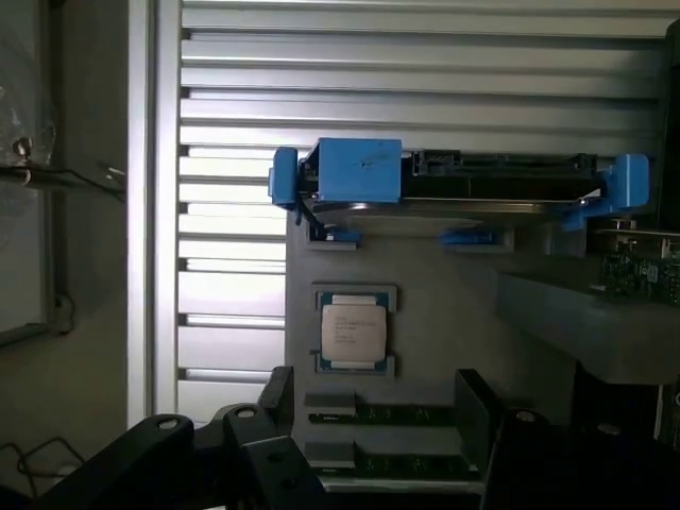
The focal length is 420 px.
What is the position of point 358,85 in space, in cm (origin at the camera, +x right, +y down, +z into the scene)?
(1.3, -11.9, 28.5)

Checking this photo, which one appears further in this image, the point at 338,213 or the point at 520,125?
the point at 520,125

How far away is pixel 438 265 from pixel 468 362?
7.1cm

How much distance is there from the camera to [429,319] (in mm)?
287

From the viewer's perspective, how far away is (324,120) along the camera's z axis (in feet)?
0.942

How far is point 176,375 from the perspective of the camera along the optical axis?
0.300m

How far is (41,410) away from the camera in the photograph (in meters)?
1.163

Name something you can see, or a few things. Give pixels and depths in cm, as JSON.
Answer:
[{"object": "grey holder", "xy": [446, 307], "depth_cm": 28.6}, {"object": "cpu", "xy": [354, 329], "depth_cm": 27.5}]

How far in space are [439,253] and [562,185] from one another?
152 mm

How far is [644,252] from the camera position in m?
0.221

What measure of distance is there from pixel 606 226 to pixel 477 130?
0.102 meters

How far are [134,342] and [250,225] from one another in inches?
4.64

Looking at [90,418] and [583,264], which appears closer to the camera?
[583,264]

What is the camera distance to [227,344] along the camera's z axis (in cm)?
29.8

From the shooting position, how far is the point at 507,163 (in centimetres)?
13.5

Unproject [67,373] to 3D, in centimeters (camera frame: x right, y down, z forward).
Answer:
(-75.7, 31.6, 115.3)

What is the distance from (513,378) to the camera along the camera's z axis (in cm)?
28.6

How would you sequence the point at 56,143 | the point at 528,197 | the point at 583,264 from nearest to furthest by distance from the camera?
the point at 528,197, the point at 583,264, the point at 56,143
